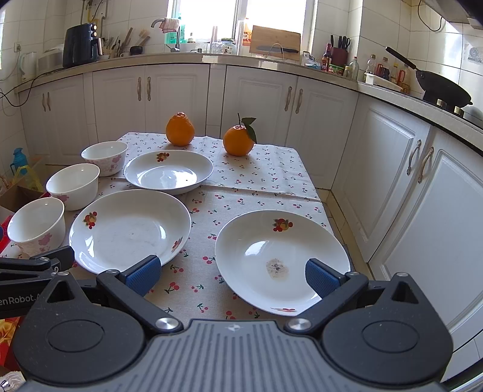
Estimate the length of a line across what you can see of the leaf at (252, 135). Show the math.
True size ≈ 4.9 cm
Edge pixels: (248, 125), (255, 143)
Apparent size = √((255 − 248)² + (143 − 125)²) = 19 px
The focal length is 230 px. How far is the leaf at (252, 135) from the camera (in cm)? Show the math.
Distance from the camera = focal length × true size / apparent size = 230 × 4.9 / 19 = 59.3 cm
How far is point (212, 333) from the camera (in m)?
0.053
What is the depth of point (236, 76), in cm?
103.7
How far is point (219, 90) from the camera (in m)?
1.089
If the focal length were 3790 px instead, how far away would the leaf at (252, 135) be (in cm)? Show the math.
Distance from the camera = focal length × true size / apparent size = 3790 × 4.9 / 19 = 977.4 cm
